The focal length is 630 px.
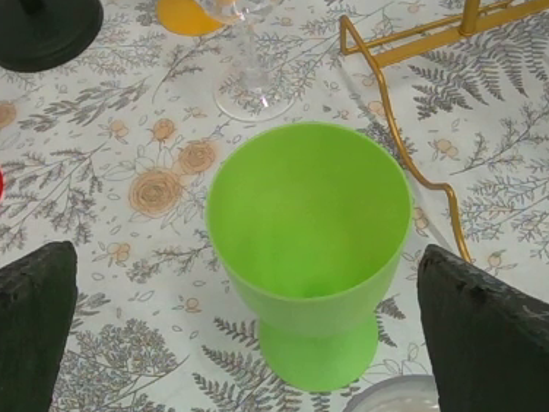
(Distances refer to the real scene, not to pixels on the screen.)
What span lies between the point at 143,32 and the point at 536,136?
33.1 cm

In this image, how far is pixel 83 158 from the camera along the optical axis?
0.48m

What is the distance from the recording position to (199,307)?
0.41 meters

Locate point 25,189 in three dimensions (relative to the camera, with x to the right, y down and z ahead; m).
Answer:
(-0.190, -0.013, 0.470)

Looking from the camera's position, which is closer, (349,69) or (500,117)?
(500,117)

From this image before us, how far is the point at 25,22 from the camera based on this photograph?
0.54 metres

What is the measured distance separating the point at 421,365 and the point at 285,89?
0.23 metres

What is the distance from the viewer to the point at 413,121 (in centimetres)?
47.2

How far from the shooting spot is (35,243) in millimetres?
447

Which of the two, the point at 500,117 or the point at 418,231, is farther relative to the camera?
the point at 500,117

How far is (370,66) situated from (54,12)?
0.28 metres

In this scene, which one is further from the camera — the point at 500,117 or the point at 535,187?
the point at 500,117

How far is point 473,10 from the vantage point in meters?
0.43

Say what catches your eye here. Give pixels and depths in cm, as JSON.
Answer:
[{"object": "green goblet", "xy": [308, 216], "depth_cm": 31.7}]

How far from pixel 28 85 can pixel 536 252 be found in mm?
416

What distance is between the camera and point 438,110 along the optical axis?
0.48m

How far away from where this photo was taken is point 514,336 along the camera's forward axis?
9.6cm

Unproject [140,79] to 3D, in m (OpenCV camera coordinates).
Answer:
(-0.112, -0.105, 0.514)
